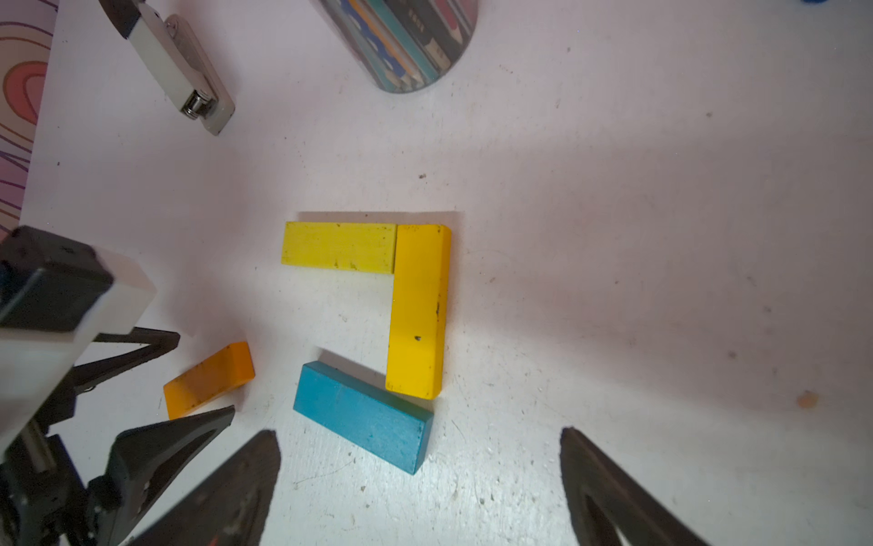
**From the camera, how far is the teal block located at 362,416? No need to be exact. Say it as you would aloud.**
one hundred eighty-five millimetres

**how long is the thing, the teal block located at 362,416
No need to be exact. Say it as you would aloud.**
ninety-two millimetres

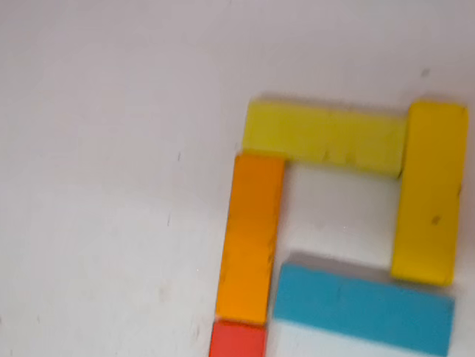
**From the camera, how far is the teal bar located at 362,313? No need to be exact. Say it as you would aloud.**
two hundred sixty-one millimetres

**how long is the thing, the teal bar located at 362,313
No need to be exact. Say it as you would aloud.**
ninety-one millimetres

